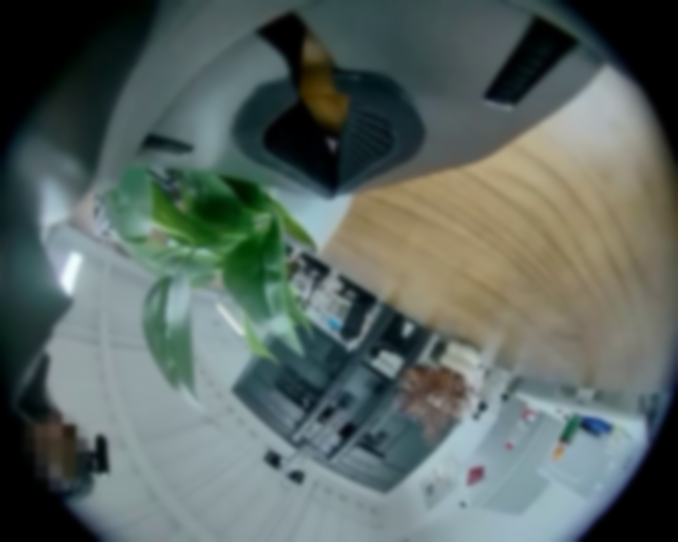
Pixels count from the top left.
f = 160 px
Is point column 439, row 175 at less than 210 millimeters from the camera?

yes

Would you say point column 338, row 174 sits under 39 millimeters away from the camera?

no

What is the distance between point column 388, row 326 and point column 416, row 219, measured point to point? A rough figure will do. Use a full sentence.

The distance from point column 388, row 326 to point column 416, row 219 is 1706 millimeters.

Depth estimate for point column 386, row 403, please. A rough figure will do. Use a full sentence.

Point column 386, row 403 has a depth from the camera of 540 millimeters.

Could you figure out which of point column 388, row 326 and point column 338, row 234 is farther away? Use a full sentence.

Checking point column 388, row 326 against point column 338, row 234, the farther from the camera turns out to be point column 388, row 326.

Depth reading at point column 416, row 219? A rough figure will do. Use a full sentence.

Measured from the camera, point column 416, row 219 is 148 millimeters away.

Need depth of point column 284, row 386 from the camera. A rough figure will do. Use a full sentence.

From the viewpoint of this photo, point column 284, row 386 is 714 millimeters away.

